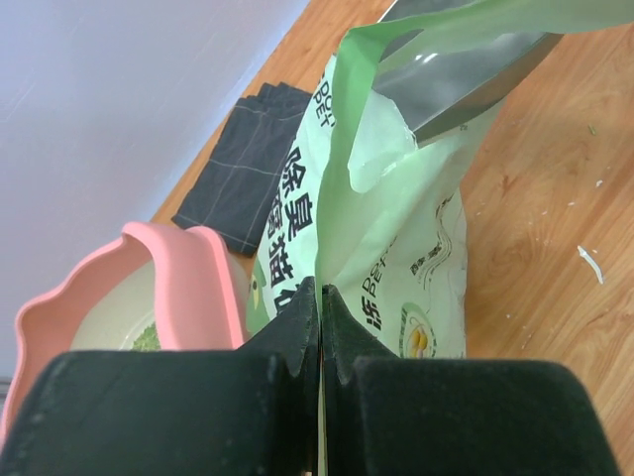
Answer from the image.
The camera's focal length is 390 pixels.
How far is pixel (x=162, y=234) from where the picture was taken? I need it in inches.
The camera is 14.7 in from pixel (x=162, y=234).
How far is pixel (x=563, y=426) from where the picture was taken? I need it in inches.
The camera is 1.2 in from pixel (x=563, y=426).
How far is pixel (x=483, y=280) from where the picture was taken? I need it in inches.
The camera is 13.1 in from pixel (x=483, y=280).
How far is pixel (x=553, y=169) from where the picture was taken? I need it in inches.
The camera is 13.4 in from pixel (x=553, y=169).
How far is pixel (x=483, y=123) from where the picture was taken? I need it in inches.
The camera is 7.9 in from pixel (x=483, y=123).
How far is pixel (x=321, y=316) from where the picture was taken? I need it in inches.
The camera is 4.2 in from pixel (x=321, y=316).
